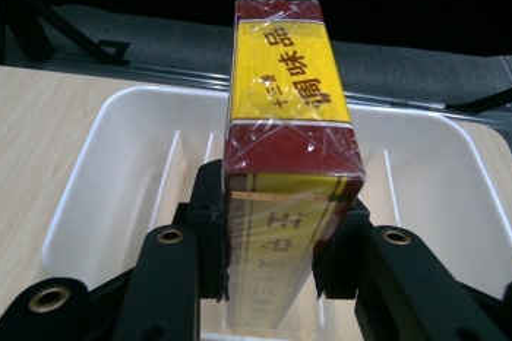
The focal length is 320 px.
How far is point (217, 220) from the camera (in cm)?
7.9
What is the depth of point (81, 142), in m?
0.30
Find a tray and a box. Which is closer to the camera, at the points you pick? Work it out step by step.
Tray: at (116, 180), depth ≈ 22.2 cm
Box: at (288, 122), depth ≈ 6.0 cm
Comparison: 6.0 < 22.2
Closer: box
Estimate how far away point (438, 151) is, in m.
0.22
